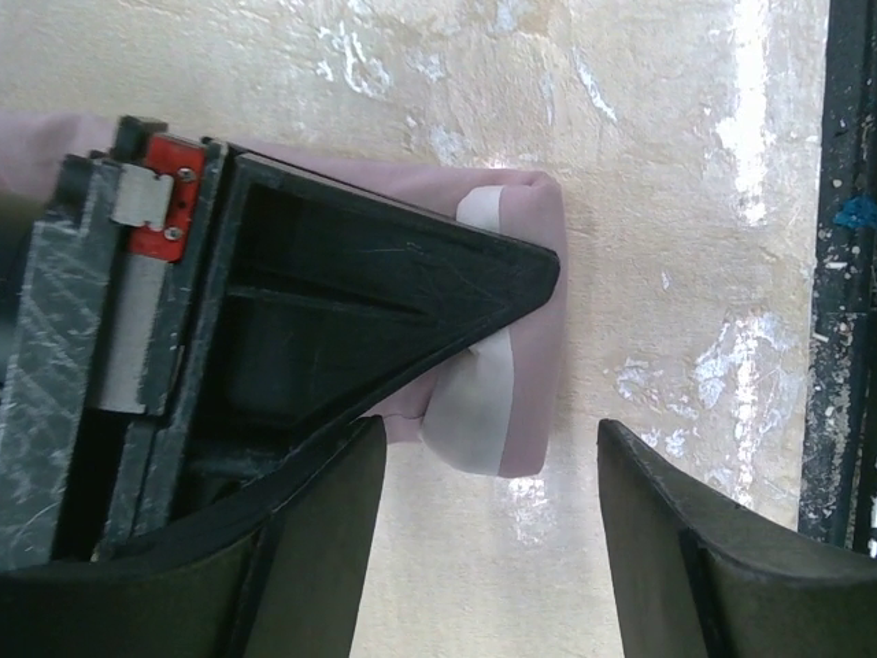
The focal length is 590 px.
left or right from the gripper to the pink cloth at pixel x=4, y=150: left
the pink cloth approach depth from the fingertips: 0.08 metres
